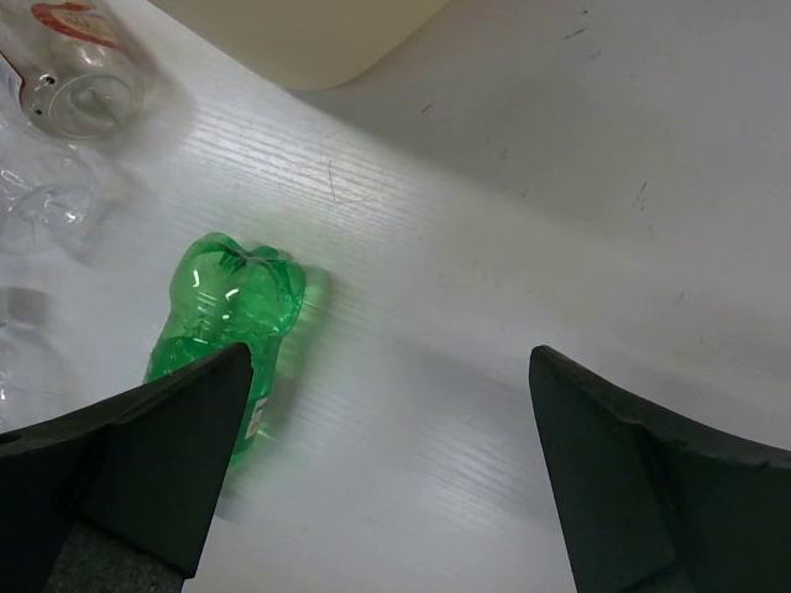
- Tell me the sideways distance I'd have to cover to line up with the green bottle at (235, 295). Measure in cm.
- 7.3 cm to the left.
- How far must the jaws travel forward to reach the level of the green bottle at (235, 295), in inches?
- 2.4 in.
